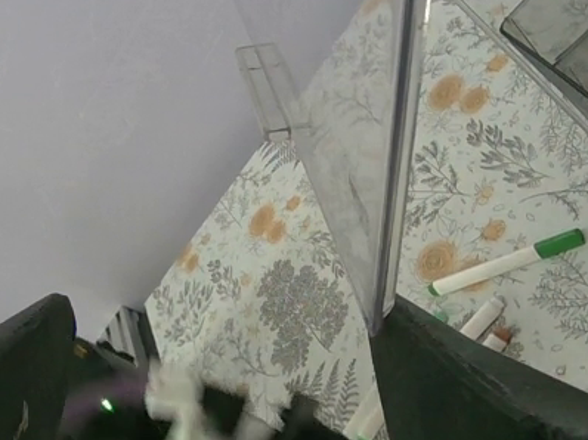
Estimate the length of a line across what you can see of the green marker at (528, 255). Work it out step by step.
Real size: about 12.0 cm
Edges: (431, 292), (583, 235)
Apparent size = sqrt((583 - 431)^2 + (292 - 235)^2) = 162 px
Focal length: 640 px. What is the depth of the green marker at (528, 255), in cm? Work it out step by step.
Depth = focal length * real size / apparent size = 640 * 12.0 / 162 = 47.4 cm
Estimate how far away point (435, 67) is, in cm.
64.9
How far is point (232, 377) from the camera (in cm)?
69.4
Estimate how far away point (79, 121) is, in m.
0.835
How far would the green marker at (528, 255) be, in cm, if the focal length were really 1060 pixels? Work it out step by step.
Depth = focal length * real size / apparent size = 1060 * 12.0 / 162 = 78.5 cm
